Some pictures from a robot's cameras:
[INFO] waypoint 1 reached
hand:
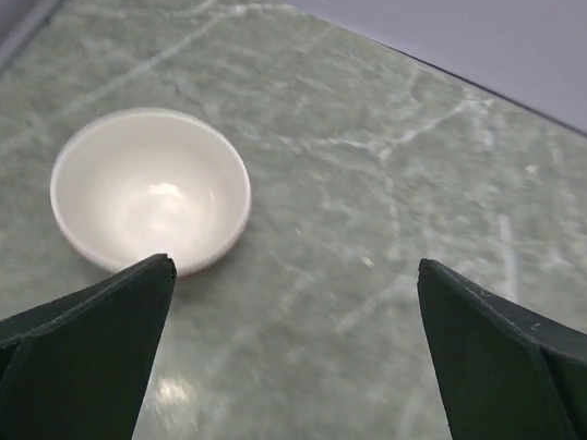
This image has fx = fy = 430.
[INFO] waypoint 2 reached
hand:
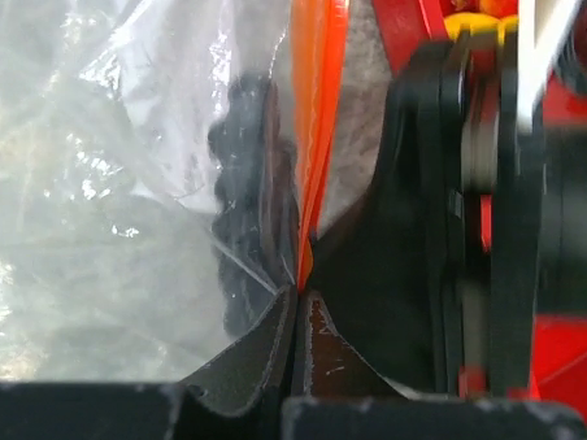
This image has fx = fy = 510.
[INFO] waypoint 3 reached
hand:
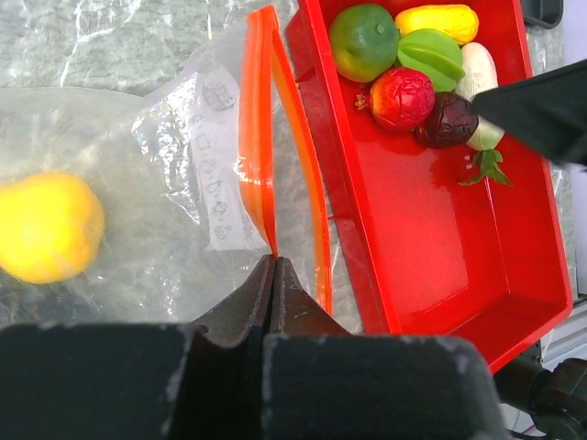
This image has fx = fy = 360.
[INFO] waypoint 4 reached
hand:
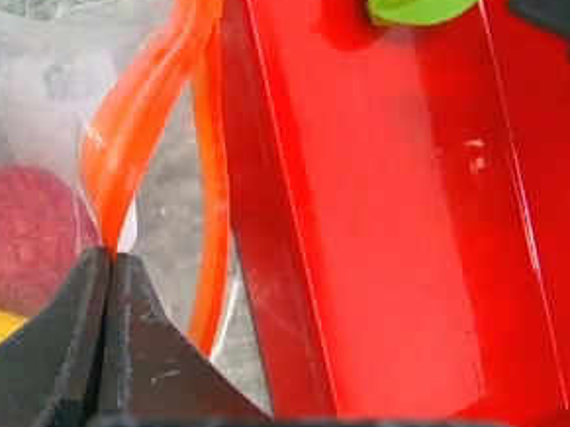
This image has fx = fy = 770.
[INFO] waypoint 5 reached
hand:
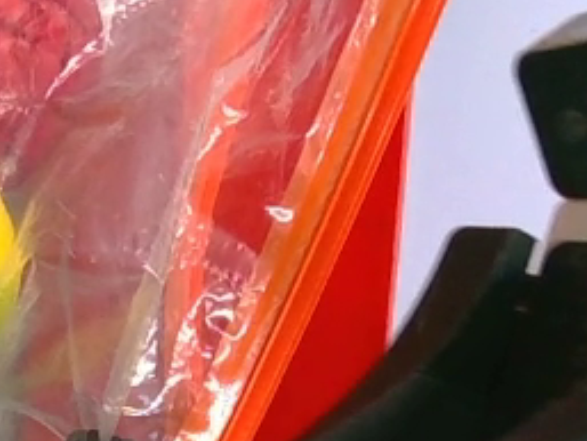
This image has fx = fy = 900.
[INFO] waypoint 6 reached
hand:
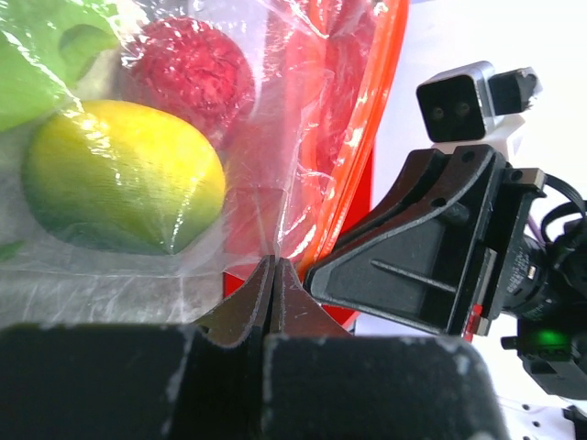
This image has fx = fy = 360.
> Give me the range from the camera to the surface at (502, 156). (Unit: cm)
approx. 18.2 centimeters
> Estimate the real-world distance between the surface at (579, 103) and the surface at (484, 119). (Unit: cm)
approx. 63.3 centimeters
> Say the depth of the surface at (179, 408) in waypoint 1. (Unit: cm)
approx. 27.3 centimeters
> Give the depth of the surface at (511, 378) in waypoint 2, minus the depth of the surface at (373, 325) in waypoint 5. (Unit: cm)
-42.2 centimeters
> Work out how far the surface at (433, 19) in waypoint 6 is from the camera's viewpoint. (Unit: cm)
approx. 79.1 centimeters
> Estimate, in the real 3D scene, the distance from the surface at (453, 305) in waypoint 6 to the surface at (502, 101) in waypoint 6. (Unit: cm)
approx. 12.4 centimeters
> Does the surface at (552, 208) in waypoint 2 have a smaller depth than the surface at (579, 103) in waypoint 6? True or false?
true
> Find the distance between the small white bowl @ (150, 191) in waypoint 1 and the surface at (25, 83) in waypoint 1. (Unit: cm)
approx. 14.1 centimeters
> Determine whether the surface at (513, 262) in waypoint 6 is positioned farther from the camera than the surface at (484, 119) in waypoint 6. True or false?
false
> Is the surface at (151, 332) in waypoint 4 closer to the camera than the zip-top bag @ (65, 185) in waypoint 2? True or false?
true
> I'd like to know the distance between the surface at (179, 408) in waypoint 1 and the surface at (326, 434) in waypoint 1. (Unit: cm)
approx. 10.0 centimeters
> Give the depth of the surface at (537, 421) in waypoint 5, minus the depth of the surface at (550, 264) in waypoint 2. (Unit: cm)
4.7 centimeters
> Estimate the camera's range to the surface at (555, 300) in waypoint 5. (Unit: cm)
approx. 21.6 centimeters
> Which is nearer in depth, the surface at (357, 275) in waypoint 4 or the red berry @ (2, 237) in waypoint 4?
the red berry @ (2, 237) in waypoint 4
